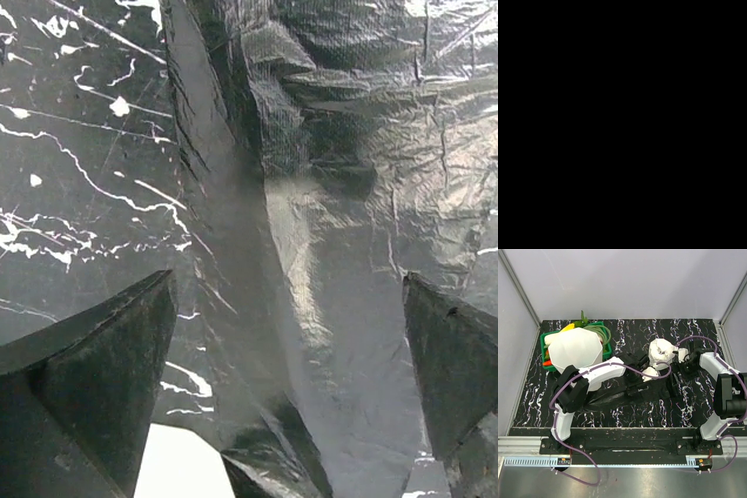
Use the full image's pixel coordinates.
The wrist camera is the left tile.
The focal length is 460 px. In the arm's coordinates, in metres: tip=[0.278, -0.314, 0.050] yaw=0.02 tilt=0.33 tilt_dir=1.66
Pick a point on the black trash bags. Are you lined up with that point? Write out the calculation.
Black trash bags: pixel (362, 115)
Spot straight below the gripper: (290, 224)
Offset right in the image ≈ 0.024 m
Offset up in the image ≈ 0.046 m
Image right, in the arm's axes = (cos(yaw), sin(yaw)) = (cos(0.02), sin(0.02)) = (1.000, 0.020)
Image up, in the arm's axes = (-sin(yaw), cos(yaw)) = (-0.020, 1.000)
Move = offset right · image right + offset up · image up = 0.024 · (1.000, 0.020) + 0.046 · (-0.020, 1.000) = (0.023, 0.046) m
Target = tip + move = (0.278, -0.314) + (0.023, 0.046) = (0.301, -0.268) m
Distance to move = √(0.023² + 0.046²) = 0.051 m
Lined up (within 0.02 m)? 0.051 ≥ 0.02, so no
